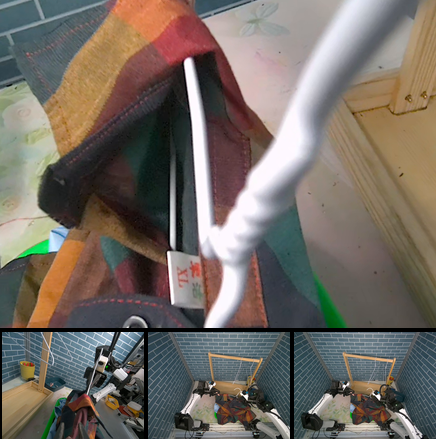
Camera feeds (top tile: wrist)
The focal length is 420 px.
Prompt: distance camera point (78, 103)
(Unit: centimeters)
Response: 13.8 cm

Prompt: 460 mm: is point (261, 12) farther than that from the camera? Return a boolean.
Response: True

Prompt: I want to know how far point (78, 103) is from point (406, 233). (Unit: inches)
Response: 14.3 in

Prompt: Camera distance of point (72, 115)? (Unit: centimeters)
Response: 13.6 cm

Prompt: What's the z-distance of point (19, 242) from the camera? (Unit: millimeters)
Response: 485 mm

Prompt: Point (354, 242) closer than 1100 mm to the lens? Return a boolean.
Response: True

